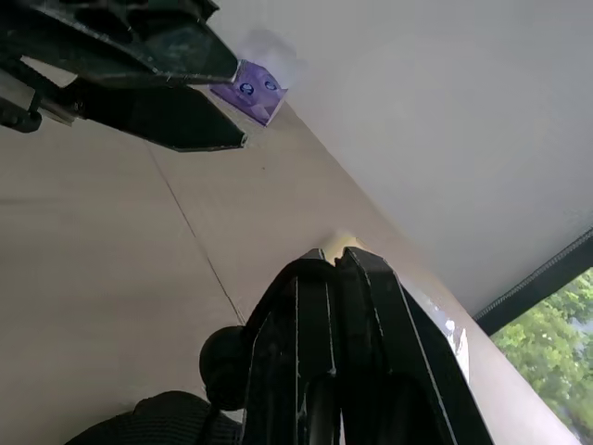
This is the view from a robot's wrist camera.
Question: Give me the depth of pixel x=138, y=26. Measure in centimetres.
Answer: 6.7 cm

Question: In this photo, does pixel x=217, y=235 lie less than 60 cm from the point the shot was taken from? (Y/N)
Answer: Y

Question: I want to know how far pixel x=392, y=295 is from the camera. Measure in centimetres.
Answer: 6.9 cm

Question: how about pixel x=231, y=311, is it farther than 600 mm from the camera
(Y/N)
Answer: N

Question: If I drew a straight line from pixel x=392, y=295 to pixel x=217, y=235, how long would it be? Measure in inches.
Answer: 11.4 in

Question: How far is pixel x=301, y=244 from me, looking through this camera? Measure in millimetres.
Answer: 407 mm

